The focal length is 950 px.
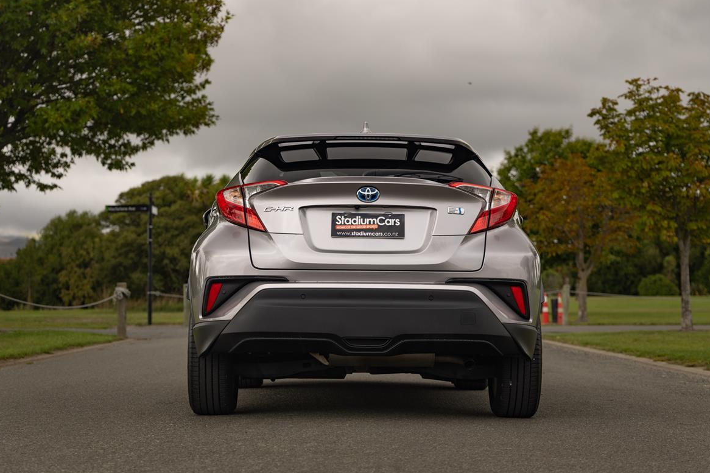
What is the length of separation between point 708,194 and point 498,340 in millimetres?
18903

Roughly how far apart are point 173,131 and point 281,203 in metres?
16.1

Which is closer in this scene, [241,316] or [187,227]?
[241,316]

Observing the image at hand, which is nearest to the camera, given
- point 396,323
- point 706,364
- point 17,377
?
point 396,323

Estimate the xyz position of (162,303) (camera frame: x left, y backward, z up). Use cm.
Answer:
(1144, -5683, -399)

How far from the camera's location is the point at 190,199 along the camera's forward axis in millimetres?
64278

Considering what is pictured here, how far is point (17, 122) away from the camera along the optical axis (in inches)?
772

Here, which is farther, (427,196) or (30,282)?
(30,282)

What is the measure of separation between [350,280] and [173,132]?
16.4 meters

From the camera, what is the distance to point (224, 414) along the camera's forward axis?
6291 millimetres

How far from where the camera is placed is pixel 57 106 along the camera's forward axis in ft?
58.9

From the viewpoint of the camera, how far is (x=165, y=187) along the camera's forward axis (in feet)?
219

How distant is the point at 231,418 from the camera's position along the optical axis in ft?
20.1

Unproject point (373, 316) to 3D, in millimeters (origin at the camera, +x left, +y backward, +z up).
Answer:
(-107, -5492, -461)

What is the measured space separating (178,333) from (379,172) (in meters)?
16.4

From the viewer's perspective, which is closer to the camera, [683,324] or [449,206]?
[449,206]

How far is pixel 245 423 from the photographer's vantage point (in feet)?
19.2

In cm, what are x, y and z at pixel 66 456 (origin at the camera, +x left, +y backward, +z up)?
(144, -476, -110)

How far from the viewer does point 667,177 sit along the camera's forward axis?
23.3 m

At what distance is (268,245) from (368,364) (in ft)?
3.16

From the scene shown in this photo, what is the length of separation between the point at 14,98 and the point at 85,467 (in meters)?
15.3

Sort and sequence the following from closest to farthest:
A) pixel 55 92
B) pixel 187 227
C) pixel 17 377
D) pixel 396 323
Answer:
pixel 396 323
pixel 17 377
pixel 55 92
pixel 187 227

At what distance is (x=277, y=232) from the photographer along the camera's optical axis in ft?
18.5
